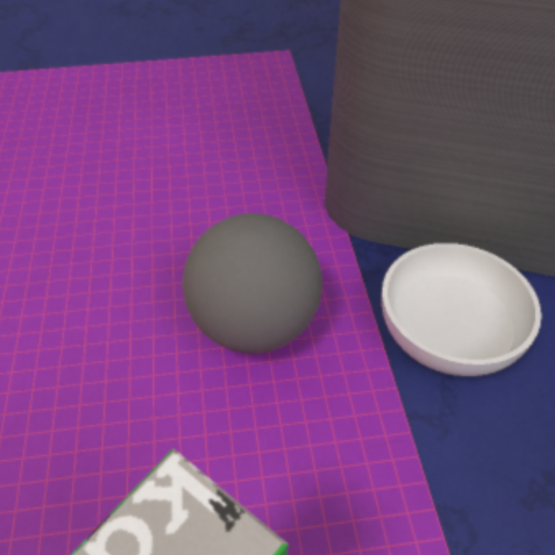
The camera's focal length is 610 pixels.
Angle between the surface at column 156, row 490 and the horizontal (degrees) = 0
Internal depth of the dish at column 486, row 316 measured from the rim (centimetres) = 1.7
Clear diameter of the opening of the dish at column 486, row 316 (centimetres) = 6.7
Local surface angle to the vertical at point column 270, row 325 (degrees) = 12
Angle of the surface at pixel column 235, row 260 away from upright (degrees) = 65
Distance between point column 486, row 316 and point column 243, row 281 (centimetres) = 12.9
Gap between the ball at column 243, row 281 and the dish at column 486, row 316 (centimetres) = 3.0
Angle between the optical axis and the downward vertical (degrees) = 41
